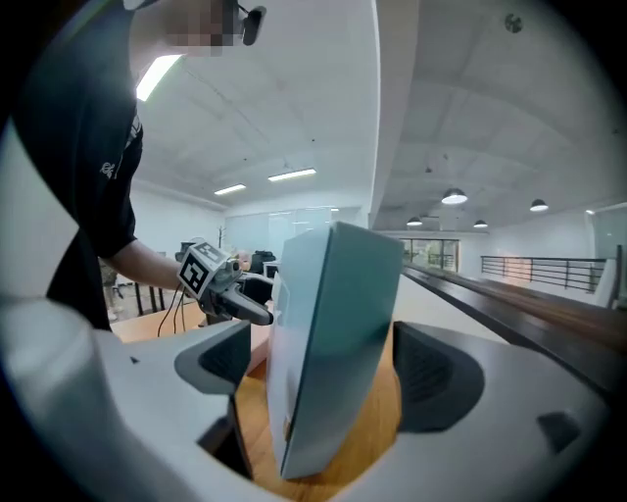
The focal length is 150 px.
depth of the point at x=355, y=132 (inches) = 107.0
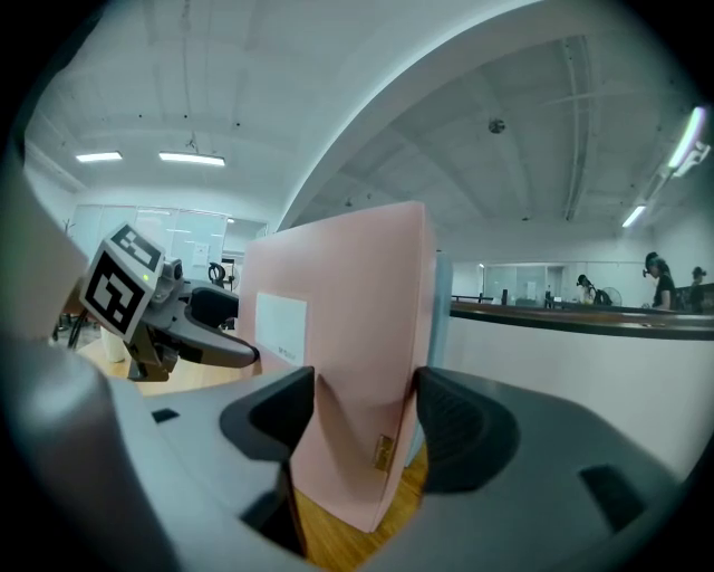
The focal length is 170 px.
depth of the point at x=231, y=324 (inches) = 46.4
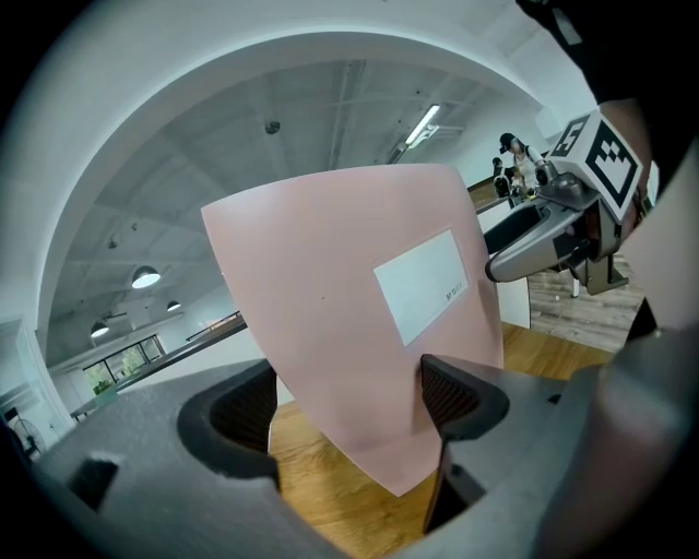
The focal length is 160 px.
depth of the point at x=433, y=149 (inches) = 151.3
